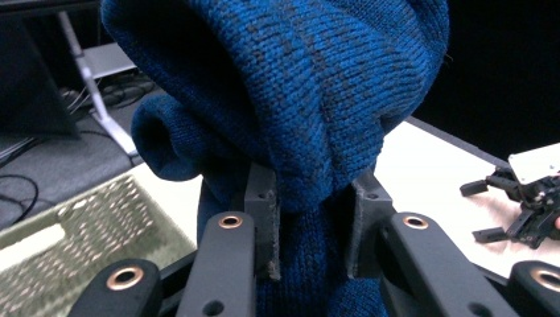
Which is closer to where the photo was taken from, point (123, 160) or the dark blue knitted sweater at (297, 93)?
The dark blue knitted sweater at (297, 93).
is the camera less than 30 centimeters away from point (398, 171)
Nope.
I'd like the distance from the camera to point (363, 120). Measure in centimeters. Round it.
8 centimeters.
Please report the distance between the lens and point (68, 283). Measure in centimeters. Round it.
33 centimeters.
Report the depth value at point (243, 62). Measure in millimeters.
67 millimeters.
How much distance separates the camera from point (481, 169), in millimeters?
560 millimeters.
